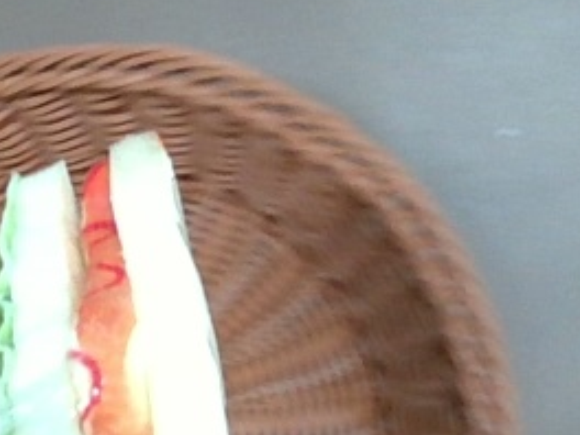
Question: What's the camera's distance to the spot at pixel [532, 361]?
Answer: 35.9 centimetres

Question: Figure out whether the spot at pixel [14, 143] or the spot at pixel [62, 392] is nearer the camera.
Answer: the spot at pixel [62, 392]

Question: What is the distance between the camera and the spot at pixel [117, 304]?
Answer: 14.7 centimetres

